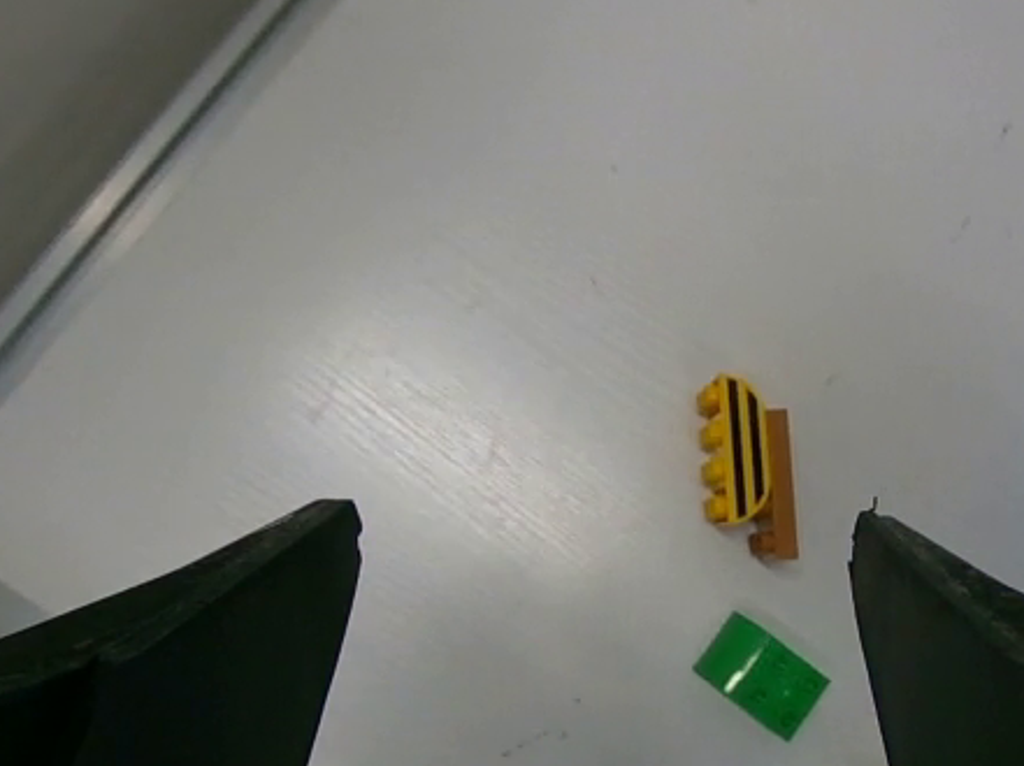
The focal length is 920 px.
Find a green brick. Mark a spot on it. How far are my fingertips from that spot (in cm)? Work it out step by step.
Where the fingertips would meet: at (598, 530), depth ~ 14.9 cm
Green brick: at (767, 681), depth ~ 37.9 cm
Forward = object depth - fingertip depth = 37.9 - 14.9 = 23.0 cm
Right of the fingertips ~ 6.1 cm
Down from the fingertips ~ 8.9 cm
Straight-line distance = sqrt(forward**2 + right**2 + down**2) = sqrt(23.0**2 + 6.1**2 + 8.9**2) = 25.4 cm
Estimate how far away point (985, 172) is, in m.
0.447
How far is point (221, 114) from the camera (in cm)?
41.2
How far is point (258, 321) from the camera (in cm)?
39.5
